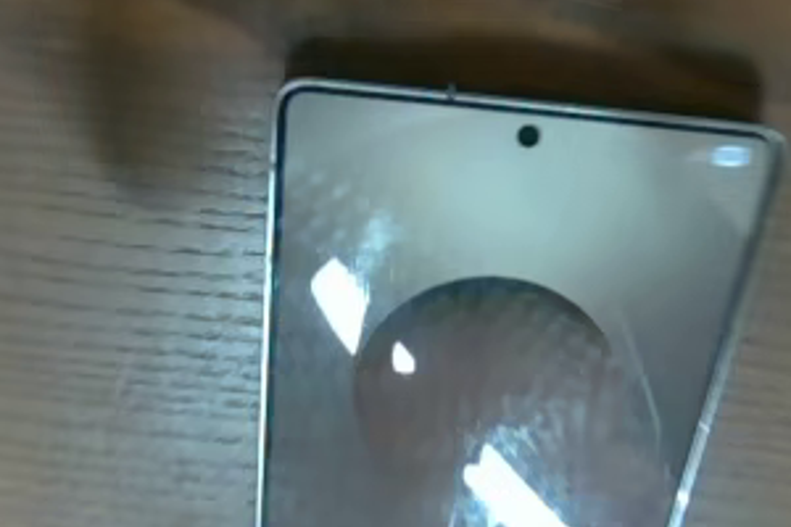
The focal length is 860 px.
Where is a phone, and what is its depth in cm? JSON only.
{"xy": [512, 235], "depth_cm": 13.8}
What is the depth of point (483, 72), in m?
0.137
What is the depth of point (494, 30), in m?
0.134
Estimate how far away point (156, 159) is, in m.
0.144
